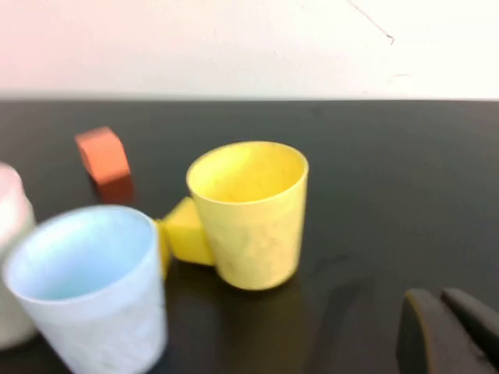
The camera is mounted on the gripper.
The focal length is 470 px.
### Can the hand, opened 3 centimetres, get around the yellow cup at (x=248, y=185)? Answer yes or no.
no

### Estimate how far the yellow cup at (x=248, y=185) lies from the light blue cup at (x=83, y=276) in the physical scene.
roughly 12.6 centimetres

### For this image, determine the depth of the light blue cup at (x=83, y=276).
roughly 27.7 centimetres

